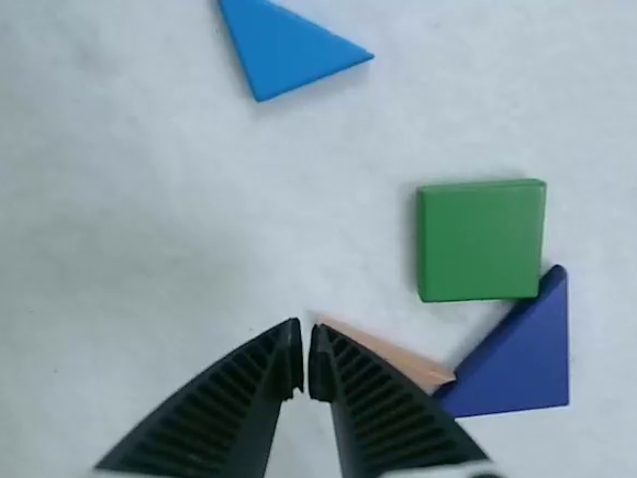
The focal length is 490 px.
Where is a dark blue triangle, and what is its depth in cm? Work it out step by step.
Location: (517, 364)
Endpoints: (494, 328), (569, 399)
Span in pixels = sqrt((569 - 494)^2 + (399 - 328)^2) = 103 px
Physical span ≈ 3.3 cm
Distance = focal length * physical span / span in pixels = 490 * 3.3 / 103 = 15.7 cm
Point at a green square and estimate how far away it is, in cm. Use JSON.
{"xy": [481, 241], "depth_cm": 14.5}
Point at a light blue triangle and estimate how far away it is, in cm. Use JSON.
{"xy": [287, 46], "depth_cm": 13.2}
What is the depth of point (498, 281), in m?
0.15
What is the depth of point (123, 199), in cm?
15.4
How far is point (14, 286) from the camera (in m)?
0.17
